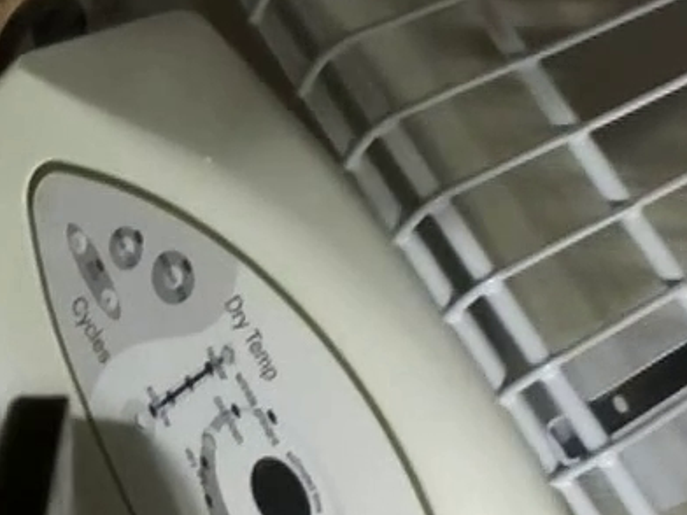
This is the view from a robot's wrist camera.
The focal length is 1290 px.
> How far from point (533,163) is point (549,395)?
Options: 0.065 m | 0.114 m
0.065 m
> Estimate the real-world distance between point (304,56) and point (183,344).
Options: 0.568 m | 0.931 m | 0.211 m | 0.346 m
0.211 m
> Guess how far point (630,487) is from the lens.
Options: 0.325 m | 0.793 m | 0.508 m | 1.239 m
0.325 m
